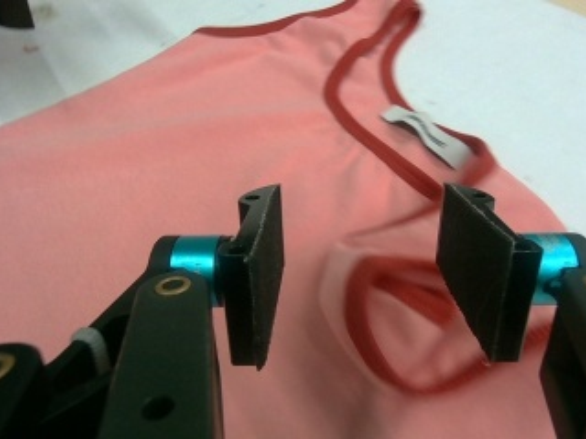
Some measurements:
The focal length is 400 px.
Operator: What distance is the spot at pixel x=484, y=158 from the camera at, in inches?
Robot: 8 in
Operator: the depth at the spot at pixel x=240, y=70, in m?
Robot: 0.27 m
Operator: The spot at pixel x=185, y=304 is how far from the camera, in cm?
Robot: 7 cm
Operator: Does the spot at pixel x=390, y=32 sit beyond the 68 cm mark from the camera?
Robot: Nope
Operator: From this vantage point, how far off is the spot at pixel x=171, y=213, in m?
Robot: 0.20 m
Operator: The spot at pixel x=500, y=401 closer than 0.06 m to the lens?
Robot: Nope
